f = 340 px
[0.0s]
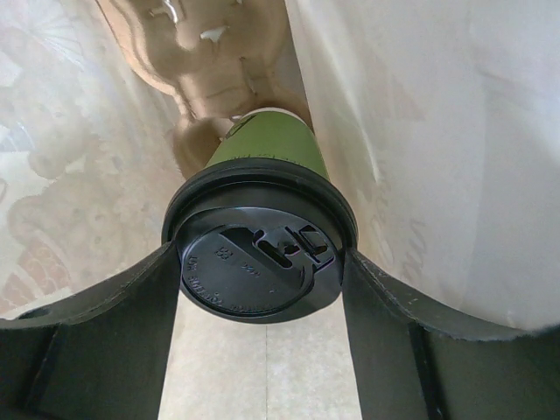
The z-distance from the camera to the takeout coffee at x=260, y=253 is 0.140 meters.
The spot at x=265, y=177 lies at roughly 0.131 meters from the camera.
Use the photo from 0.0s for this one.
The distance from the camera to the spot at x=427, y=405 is 0.066 meters.
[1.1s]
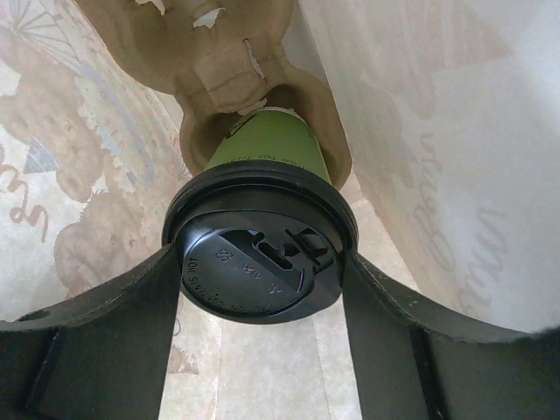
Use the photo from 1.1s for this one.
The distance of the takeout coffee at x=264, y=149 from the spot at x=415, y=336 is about 0.102 meters.
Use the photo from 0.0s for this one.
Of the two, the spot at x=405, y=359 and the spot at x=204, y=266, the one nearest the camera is the spot at x=405, y=359.
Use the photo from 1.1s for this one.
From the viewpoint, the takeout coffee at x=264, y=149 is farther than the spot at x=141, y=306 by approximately 0.054 meters.
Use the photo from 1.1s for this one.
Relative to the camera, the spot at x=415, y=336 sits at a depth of 0.065 meters.
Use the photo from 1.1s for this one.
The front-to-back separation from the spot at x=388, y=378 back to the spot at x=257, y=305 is 0.077 meters.
